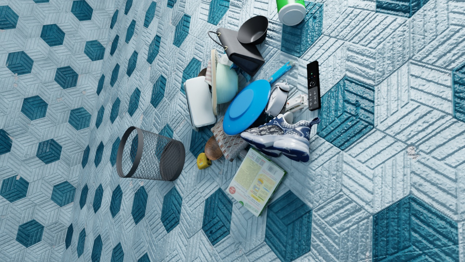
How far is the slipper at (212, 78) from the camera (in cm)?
130.4
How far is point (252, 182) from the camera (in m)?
1.005
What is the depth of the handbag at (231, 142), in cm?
118.4
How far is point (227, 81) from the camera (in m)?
1.190
